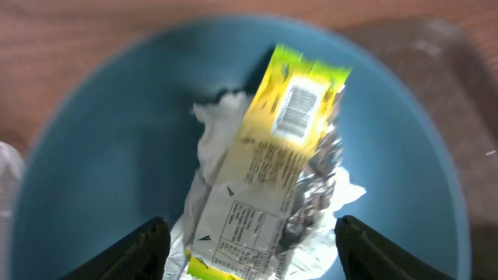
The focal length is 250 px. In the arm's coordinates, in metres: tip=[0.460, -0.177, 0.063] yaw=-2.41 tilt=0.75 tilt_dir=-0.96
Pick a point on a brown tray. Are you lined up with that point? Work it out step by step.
Brown tray: at (421, 46)
Going straight down, the gripper lands at: (243, 227)
Error right in the picture ≈ 0.148 m
Error up in the picture ≈ 0.140 m
Picture right, in the arm's axes = (cos(yaw), sin(yaw)) = (cos(-2.41), sin(-2.41)) = (-0.744, -0.668)
Picture up, in the arm's axes = (-sin(yaw), cos(yaw)) = (0.668, -0.744)
Move = error right * picture right + error up * picture up = 0.148 * (-0.744, -0.668) + 0.140 * (0.668, -0.744) = (-0.017, -0.203) m
Target = tip + move = (0.460, -0.177) + (-0.017, -0.203) = (0.443, -0.380) m
Distance to move = sqrt((-0.017)^2 + (-0.203)^2) = 0.204 m
Lined up (within 0.02 m)? 0.204 >= 0.02, so no
